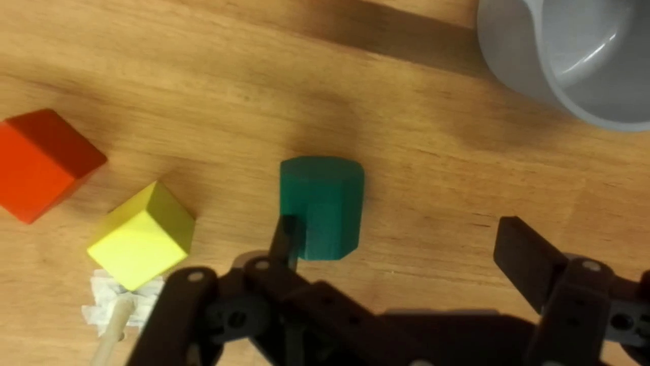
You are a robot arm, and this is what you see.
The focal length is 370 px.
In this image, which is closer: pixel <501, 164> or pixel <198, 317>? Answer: Out of pixel <501, 164> and pixel <198, 317>, closest to the camera is pixel <198, 317>.
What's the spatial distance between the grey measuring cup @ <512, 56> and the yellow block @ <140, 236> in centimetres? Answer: The distance separating the grey measuring cup @ <512, 56> and the yellow block @ <140, 236> is roughly 16.7 centimetres.
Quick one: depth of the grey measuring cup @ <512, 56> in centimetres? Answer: From the viewpoint of this photo, the grey measuring cup @ <512, 56> is 13.9 centimetres away.
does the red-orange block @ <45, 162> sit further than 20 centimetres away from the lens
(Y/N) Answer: N.
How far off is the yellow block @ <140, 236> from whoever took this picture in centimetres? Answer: The yellow block @ <140, 236> sits 16.2 centimetres from the camera.
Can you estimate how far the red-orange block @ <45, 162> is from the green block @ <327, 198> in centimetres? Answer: As the crow flies, the green block @ <327, 198> to the red-orange block @ <45, 162> is 11.2 centimetres.
